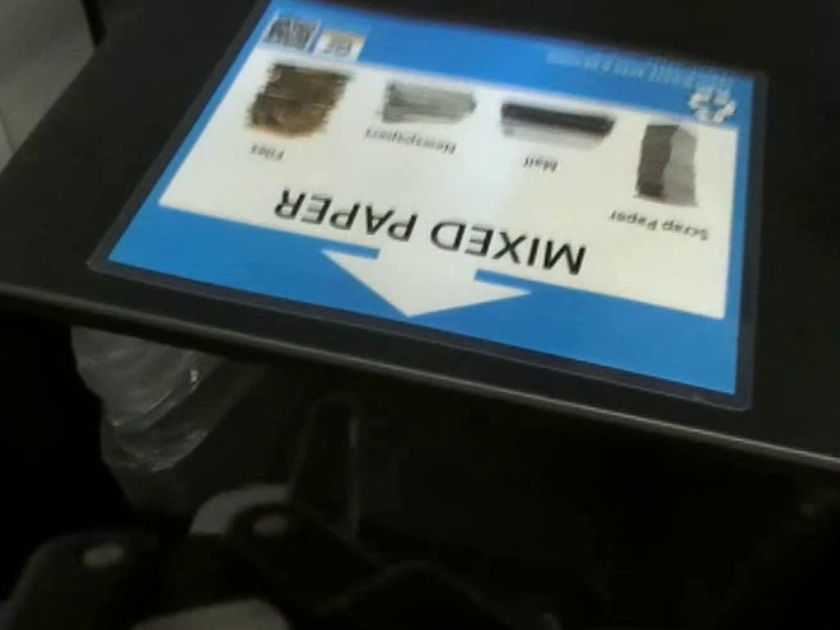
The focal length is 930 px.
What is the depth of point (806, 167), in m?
0.467
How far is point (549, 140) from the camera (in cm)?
47.6
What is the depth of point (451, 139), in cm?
47.6
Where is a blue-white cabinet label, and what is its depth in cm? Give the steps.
Position in the image: (461, 200)
Opposite edges: (191, 114), (747, 243)
Size in the image = √((747 - 191)² + (243 - 114)²) = 571 px
True size ≈ 28.3 cm
Distance = focal length × true size / size in the image = 930 × 28.3 / 571 = 46.1 cm
